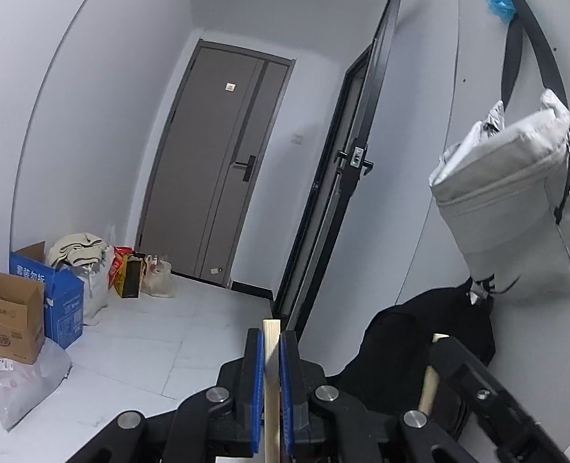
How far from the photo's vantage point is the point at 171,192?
6.896ft

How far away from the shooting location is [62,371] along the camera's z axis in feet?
2.159

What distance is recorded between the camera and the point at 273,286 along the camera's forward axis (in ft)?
7.510

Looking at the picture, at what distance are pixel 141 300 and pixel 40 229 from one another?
78.0 cm

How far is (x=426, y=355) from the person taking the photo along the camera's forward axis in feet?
1.004

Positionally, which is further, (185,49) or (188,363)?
(185,49)

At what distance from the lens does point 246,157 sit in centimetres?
213.1

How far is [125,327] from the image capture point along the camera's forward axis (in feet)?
3.830

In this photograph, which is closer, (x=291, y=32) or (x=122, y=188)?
(x=122, y=188)

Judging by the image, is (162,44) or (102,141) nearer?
(102,141)

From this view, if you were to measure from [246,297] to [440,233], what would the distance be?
1.801 metres

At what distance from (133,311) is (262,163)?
1405 millimetres

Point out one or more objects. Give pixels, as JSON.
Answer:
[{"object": "cardboard box", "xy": [5, 317]}, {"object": "grey bag", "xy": [519, 213]}, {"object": "wooden chopstick", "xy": [272, 453]}]

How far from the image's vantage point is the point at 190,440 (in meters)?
0.051

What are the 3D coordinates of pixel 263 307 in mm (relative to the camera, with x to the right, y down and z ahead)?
(-162, 567, 2061)

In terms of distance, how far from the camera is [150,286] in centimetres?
160.3

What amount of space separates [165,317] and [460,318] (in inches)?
57.44

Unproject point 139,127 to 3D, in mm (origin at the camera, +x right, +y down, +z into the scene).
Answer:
(-986, -755, 1708)
